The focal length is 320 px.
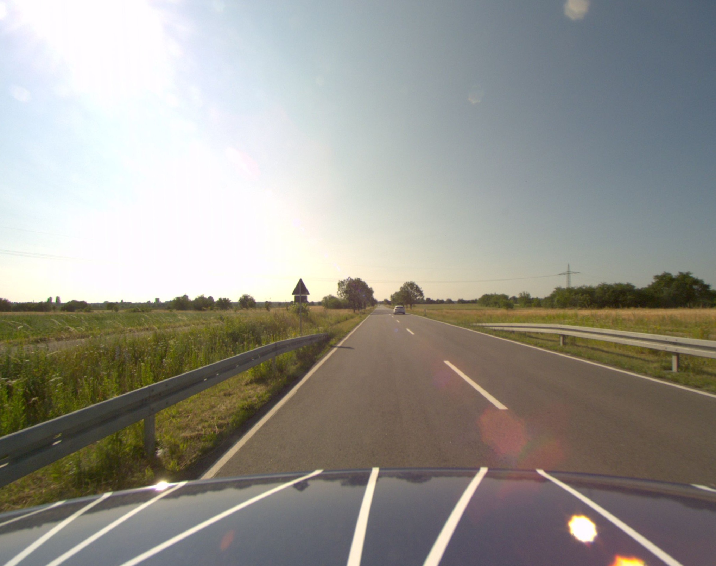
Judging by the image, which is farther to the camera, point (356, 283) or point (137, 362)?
point (356, 283)

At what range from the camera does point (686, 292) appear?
65.6 m

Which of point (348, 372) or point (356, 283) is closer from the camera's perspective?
point (348, 372)

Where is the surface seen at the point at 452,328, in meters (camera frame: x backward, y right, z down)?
(-19.47, 5.90, 2.86)

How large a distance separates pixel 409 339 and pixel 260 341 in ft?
21.7

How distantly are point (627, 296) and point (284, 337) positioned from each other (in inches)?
3164

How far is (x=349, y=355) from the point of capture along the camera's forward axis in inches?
422

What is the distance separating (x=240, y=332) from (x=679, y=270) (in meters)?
94.0

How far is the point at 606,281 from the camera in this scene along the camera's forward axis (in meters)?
71.6

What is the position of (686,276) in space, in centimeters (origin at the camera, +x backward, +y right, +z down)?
(-6603, 7183, -140)

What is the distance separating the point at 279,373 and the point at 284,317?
1097 cm

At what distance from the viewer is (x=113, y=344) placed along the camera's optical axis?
7019 mm

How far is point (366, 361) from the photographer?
942 cm

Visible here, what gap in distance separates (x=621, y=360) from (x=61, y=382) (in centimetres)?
1169

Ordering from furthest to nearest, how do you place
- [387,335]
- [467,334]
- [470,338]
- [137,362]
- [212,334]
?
[387,335] > [467,334] > [470,338] > [212,334] > [137,362]

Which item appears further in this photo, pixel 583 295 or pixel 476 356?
pixel 583 295

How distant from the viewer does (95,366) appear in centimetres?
612

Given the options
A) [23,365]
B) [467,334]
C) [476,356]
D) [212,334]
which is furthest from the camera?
[467,334]

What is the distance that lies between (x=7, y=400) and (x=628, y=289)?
90.9 metres

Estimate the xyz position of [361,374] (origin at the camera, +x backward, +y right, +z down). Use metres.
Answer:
(-7.70, 0.10, 2.25)

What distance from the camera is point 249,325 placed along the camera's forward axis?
1261 centimetres

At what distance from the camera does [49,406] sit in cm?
461

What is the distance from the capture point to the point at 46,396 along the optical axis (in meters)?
4.75
